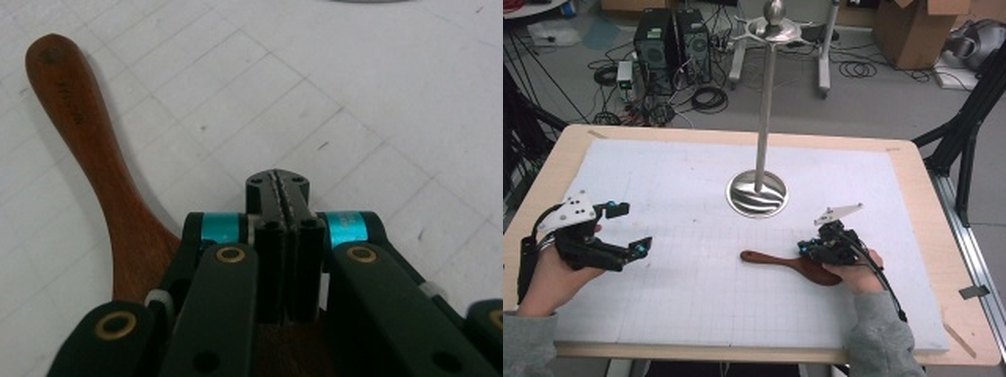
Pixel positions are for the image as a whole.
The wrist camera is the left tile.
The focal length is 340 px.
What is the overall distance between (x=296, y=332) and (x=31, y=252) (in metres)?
0.09

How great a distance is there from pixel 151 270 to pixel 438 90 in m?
0.12

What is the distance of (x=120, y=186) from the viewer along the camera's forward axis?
11.0 cm

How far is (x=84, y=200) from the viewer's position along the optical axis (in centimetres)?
12.1

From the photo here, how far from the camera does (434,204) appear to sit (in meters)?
0.11

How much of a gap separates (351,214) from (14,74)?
0.16 meters

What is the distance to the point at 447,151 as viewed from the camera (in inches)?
4.55

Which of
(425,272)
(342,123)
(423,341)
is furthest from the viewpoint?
(342,123)

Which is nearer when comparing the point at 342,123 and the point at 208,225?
the point at 208,225

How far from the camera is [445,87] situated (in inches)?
4.94

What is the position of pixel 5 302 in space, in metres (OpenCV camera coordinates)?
(-0.081, 0.038, 0.109)

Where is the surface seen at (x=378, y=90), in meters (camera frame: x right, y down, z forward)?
(0.047, -0.036, 0.128)

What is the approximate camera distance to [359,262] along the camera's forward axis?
66 millimetres

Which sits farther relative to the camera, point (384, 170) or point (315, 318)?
point (384, 170)

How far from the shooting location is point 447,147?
0.12 metres

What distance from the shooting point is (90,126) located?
0.401ft

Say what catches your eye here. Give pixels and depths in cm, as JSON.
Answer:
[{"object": "wooden spoon", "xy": [112, 213], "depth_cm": 10.3}]

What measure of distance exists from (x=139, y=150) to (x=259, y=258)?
76 mm
